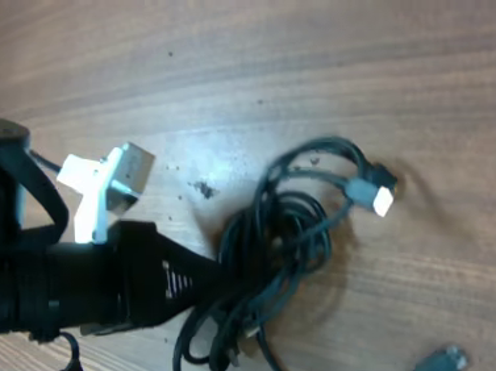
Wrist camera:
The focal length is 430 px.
Work out how far the small plug at <371, 191> is from the camera's viewpoint. Reply in plain English.
It's roughly 28.4 centimetres from the lens.

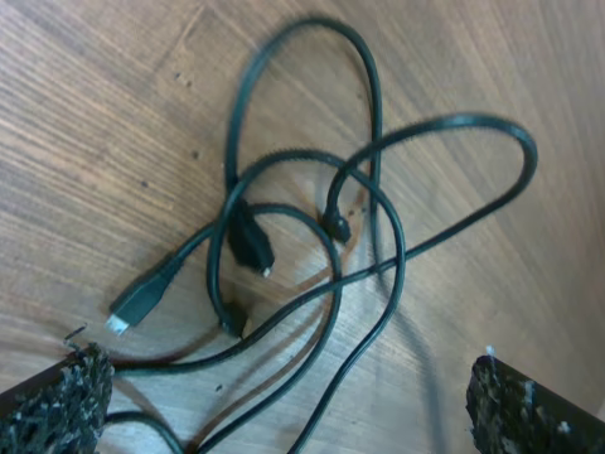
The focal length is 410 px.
Work out how far the small plug at <248, 241> is from the camera's viewpoint. Reply in plain English.
It's roughly 21.8 centimetres from the lens.

